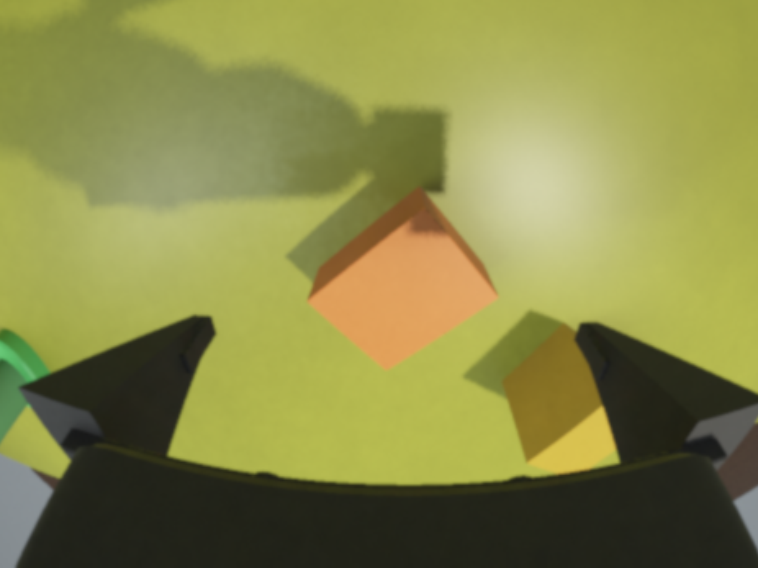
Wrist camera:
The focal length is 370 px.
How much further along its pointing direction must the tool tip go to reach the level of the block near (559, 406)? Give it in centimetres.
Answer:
Something like 3.6 cm.
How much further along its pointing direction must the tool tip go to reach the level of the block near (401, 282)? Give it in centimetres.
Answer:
Something like 4.8 cm.
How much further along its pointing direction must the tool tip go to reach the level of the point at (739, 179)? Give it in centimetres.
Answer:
Something like 8.2 cm.
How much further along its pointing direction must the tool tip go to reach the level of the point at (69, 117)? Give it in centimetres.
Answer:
Something like 7.6 cm.
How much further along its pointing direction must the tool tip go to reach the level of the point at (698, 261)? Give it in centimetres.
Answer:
Something like 8.2 cm.
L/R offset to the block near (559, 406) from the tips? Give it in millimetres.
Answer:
Close to 81 mm to the right.
